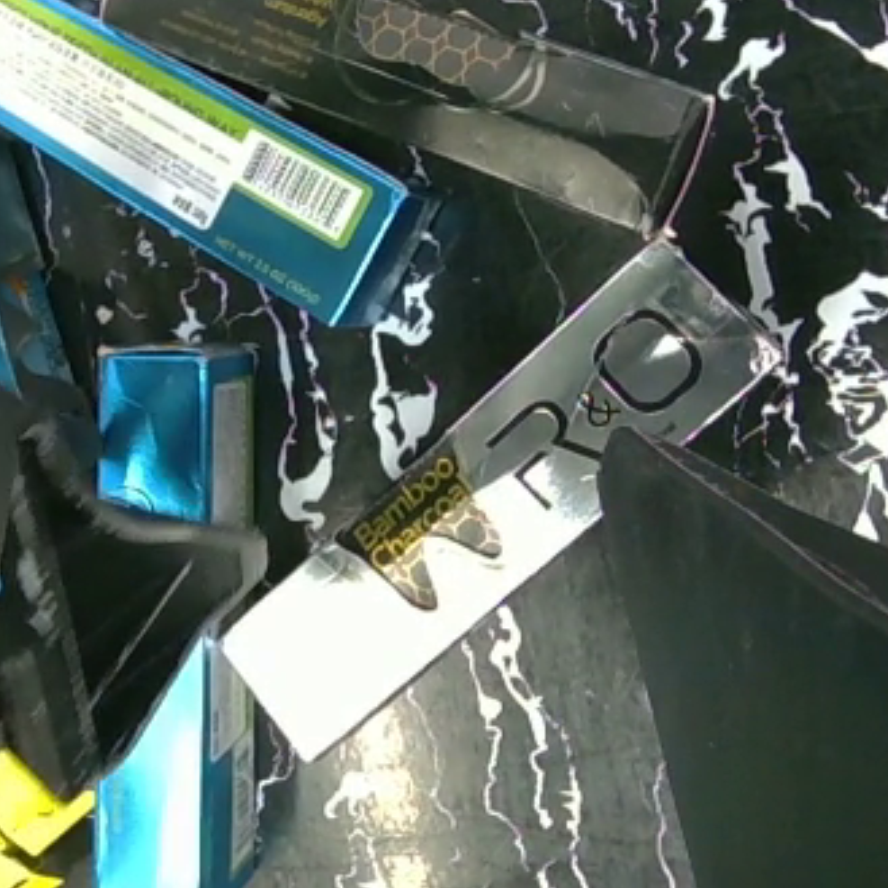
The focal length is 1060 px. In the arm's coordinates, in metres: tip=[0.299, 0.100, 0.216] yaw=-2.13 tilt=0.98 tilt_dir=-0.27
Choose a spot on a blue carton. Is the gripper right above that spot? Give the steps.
Blue carton: at (238, 182)
Where the gripper would land: (525, 413)
Offset right in the image ≈ -0.088 m
Offset up in the image ≈ 0.071 m
Image right, in the arm's axes = (cos(yaw), sin(yaw)) = (cos(-2.13), sin(-2.13)) = (-0.531, -0.848)
Image up, in the arm's axes = (-sin(yaw), cos(yaw)) = (0.848, -0.531)
Move = offset right · image right + offset up · image up = -0.088 · (-0.531, -0.848) + 0.071 · (0.848, -0.531) = (0.107, 0.037) m
Goal = tip + move = (0.299, 0.100) + (0.107, 0.037) = (0.406, 0.137) m
Length of the move = √(0.107² + 0.037²) = 0.113 m
Lined up (within 0.02 m)? 0.113 ≥ 0.02, so no
